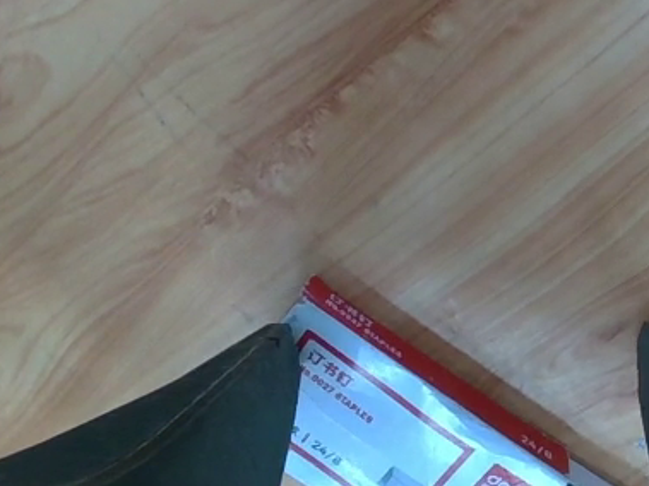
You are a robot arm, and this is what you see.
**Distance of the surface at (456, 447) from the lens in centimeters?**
From where the picture was taken, the surface at (456, 447) is about 15.1 cm away.

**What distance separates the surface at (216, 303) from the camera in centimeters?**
From the look of it, the surface at (216, 303) is 16.7 cm from the camera.

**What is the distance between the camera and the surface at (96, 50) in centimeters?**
In camera coordinates, the surface at (96, 50) has a depth of 15.3 cm.

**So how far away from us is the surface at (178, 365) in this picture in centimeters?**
The surface at (178, 365) sits 17.6 cm from the camera.

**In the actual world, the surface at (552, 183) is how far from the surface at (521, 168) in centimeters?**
The distance from the surface at (552, 183) to the surface at (521, 168) is 0.7 cm.

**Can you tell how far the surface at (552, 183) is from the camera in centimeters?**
The camera sees the surface at (552, 183) at a depth of 13.6 cm.

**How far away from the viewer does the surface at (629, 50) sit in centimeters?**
The surface at (629, 50) lies at roughly 12.4 cm from the camera.

